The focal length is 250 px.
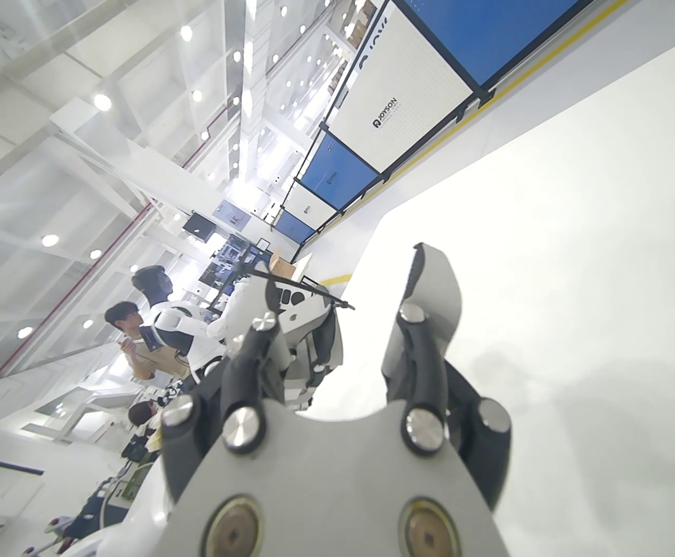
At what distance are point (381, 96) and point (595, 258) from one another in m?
2.656

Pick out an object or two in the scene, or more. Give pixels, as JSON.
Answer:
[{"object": "zip tie", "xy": [311, 289]}]

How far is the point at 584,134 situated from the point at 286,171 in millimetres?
6117

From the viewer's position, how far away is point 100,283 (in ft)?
14.797

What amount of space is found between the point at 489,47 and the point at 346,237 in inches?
85.29

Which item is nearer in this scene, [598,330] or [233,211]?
[598,330]

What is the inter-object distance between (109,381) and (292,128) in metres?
6.645

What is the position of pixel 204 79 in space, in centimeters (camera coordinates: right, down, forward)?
(-269.7, -366.1, 461.6)

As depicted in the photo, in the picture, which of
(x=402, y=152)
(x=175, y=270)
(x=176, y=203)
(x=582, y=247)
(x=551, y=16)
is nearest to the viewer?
(x=582, y=247)

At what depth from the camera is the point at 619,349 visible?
17.2 centimetres

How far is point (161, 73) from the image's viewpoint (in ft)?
12.869

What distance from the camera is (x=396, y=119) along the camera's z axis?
242.7cm

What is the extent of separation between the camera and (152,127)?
14.022 feet

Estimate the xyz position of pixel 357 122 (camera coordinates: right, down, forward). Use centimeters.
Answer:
(18.1, -159.5, 264.8)

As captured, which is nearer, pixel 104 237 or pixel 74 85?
pixel 74 85

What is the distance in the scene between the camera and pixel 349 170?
10.810 ft

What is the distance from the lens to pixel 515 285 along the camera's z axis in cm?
26.6

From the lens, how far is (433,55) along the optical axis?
6.146 ft
